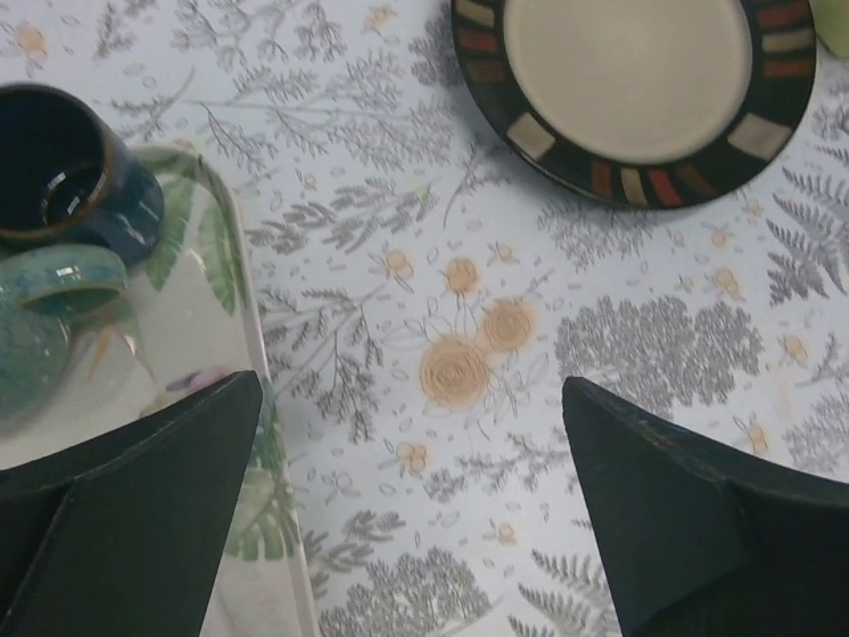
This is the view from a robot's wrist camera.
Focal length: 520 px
Operator: Could you work out how far sideways the hand has to go to line up with the plate near column 644, row 102? Roughly is fine.
Robot: right: 14 cm
Operator: Could you work out how far sideways the hand has to go to line up with the cup near column 74, row 186? Roughly is fine.
Robot: left: 16 cm
Operator: How far must the end effector move forward until its tips are level with the cup near column 74, row 186? Roughly is fine.
Robot: 13 cm
Operator: Distance the end effector must still advance to draw even with the plate near column 644, row 102? Roughly is fine.
Robot: 22 cm
